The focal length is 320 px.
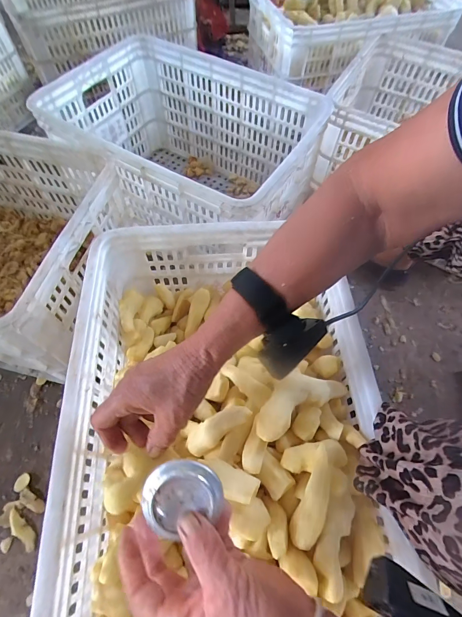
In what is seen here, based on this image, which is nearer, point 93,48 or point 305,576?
point 305,576

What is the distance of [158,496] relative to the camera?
254 millimetres

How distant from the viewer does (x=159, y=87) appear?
83.8cm

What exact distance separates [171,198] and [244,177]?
39.3 centimetres

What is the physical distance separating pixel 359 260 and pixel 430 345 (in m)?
0.532

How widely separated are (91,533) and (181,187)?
0.495 m

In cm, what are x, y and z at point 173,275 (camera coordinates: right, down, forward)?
(-10.3, -5.9, 57.7)

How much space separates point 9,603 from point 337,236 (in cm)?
70.5

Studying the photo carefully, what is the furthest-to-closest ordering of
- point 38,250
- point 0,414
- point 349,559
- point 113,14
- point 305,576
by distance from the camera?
point 113,14, point 38,250, point 0,414, point 349,559, point 305,576

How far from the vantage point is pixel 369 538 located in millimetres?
356

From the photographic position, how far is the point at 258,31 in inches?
40.40

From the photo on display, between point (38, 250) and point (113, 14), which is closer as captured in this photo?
point (38, 250)

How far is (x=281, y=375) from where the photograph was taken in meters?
0.311

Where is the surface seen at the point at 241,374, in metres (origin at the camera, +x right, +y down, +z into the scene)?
(0.013, 0.086, 0.417)

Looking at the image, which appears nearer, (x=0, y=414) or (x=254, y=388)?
(x=254, y=388)

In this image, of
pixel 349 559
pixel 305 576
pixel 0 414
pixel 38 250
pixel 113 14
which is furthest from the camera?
pixel 113 14

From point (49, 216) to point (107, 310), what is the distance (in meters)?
0.429

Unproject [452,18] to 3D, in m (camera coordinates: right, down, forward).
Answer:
(0.684, -0.893, 0.996)

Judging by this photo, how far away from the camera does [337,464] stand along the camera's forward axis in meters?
0.367

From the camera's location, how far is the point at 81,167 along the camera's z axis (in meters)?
0.591

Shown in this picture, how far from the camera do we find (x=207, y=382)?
11.53 inches

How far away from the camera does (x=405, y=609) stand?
0.211 meters
